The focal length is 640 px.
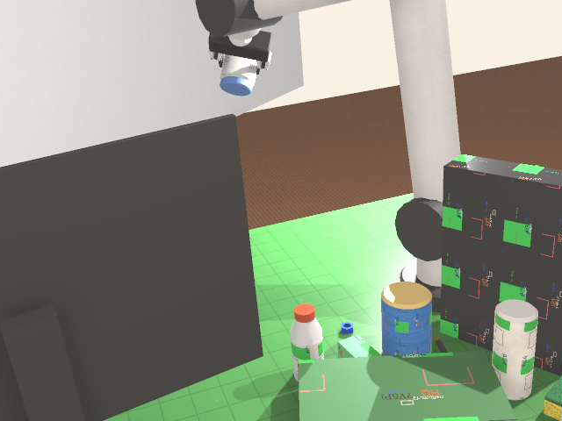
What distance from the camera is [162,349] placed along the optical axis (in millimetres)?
760

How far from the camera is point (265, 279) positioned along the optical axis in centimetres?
124.2

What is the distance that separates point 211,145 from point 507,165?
442 millimetres

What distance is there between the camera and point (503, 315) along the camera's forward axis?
843mm

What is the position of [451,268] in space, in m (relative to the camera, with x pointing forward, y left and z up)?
(0.979, -0.259, -0.089)

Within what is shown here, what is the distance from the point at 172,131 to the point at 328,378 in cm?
41.3

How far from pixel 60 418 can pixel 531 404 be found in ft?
2.007

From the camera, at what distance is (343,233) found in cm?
139.6

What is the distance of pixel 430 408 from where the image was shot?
0.807 m

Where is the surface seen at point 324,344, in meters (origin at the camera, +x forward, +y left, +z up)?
(1.035, -0.070, -0.217)

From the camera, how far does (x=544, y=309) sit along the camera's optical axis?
2.955 ft

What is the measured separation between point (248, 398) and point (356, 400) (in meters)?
0.178

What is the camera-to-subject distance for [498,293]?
0.941 m

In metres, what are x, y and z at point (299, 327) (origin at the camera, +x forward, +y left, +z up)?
(0.917, -0.026, -0.169)

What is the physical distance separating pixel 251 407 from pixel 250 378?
0.212ft

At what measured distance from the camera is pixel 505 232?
0.898 m

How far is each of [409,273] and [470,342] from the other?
184mm

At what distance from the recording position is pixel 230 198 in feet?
2.429
